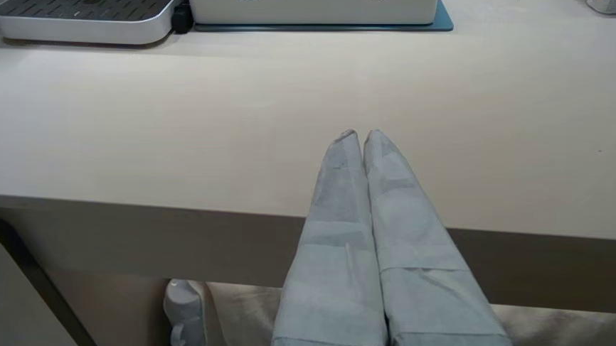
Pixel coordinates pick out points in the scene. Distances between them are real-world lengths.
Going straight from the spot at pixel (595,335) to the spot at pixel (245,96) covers 543 mm.
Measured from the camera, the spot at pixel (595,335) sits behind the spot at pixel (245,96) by 154 mm.
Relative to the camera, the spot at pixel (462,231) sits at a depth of 313 mm.
